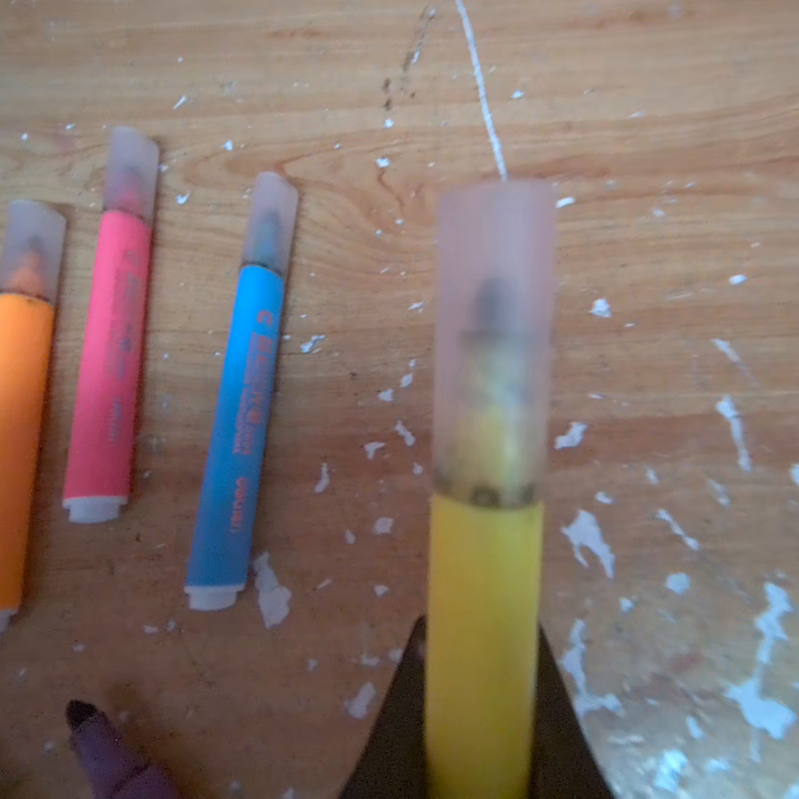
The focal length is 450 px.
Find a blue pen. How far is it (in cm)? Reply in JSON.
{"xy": [235, 456], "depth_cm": 13.3}
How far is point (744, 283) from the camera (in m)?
0.160
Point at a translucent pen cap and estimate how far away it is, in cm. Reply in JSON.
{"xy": [132, 151], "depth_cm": 16.9}
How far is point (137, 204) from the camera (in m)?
0.164
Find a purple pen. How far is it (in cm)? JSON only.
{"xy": [110, 770], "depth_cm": 11.4}
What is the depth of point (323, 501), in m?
0.141
